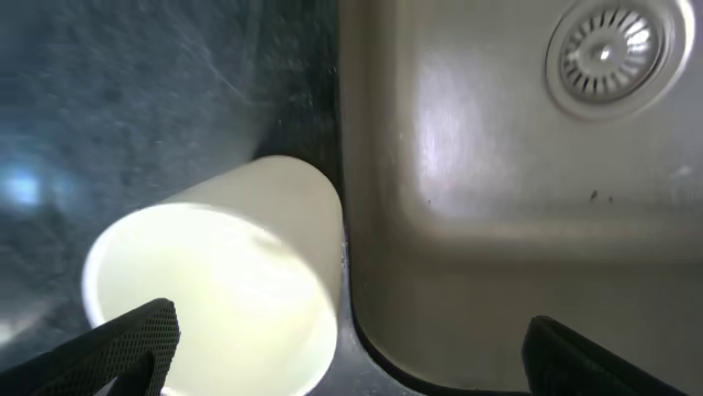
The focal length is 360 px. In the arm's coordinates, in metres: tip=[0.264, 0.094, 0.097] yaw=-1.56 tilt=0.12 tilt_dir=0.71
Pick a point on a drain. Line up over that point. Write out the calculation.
Drain: at (604, 50)
Going straight down, the gripper lands at: (375, 132)
Gap right in the image ≈ 0.190 m
Gap up in the image ≈ 0.073 m
Image right, in the arm's axes = (cos(yaw), sin(yaw)) = (cos(-1.56), sin(-1.56)) = (0.011, -1.000)
Image up, in the arm's axes = (-sin(yaw), cos(yaw)) = (1.000, 0.011)
Move = gap right × image right + gap up × image up = 0.190 × (0.011, -1.000) + 0.073 × (1.000, 0.011) = (0.075, -0.189) m
Target = tip + move = (0.264, 0.094) + (0.075, -0.189) = (0.339, -0.095) m
Length of the move = √(0.075² + (-0.189)²) = 0.203 m
Lined up before moving (within 0.02 m)? 0.203 ≥ 0.02, so no
